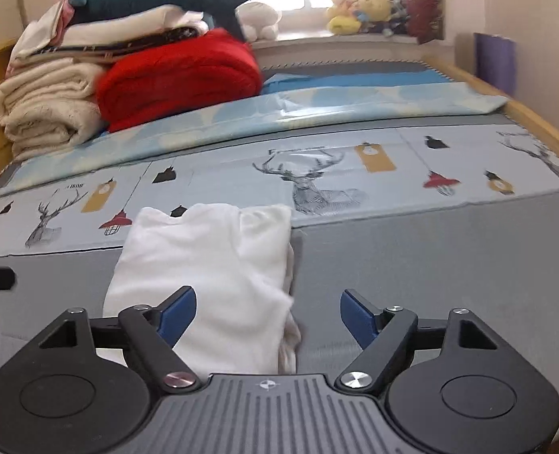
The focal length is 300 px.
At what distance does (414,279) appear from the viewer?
0.339 metres

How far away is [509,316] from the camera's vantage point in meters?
0.267

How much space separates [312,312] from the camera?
0.327m

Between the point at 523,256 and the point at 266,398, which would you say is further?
the point at 523,256

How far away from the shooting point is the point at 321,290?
0.349m

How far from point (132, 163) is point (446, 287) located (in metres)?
0.739

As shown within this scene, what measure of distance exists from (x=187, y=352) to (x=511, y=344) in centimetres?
35.1

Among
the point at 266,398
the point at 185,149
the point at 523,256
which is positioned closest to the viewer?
the point at 266,398

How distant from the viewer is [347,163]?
56.0cm

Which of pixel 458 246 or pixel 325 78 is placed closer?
pixel 458 246

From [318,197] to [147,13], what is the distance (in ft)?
2.910

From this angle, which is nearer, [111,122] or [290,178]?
[290,178]

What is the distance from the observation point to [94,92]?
866mm

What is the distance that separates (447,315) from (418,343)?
10.44 inches

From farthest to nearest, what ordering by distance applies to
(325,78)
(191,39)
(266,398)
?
1. (325,78)
2. (191,39)
3. (266,398)

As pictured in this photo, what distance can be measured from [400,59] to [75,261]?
150.7 centimetres

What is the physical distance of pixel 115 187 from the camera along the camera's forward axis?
62.0 cm

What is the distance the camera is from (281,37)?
1233 millimetres

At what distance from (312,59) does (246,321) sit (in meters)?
1.307

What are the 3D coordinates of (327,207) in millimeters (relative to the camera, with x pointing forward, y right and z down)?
(467, 75, -30)

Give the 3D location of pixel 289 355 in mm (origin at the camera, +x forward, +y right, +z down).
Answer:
(282, 11, 128)

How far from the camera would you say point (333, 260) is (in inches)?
15.05

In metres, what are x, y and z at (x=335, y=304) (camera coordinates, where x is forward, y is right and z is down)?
(0.332, 0.064, 0.088)
